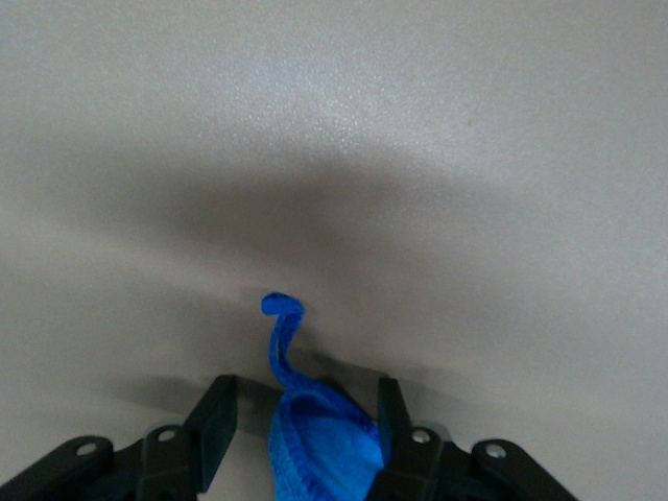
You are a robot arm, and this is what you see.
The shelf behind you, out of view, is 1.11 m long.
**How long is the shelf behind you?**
The shelf behind me is 1.11 m long.

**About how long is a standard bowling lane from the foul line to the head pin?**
About 18.3 m (60 feet)

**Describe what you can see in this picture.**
A blue piece of fabric with a thin loop sticking up sits between two black gripper fingers, in front of a plain, pale grey surface with soft shadows.

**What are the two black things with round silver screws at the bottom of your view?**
gripper fingers

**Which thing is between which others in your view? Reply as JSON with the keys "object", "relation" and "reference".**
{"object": "blue fabric", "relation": "between", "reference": "black gripper fingers"}

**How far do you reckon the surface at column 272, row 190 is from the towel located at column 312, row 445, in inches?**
3 inches

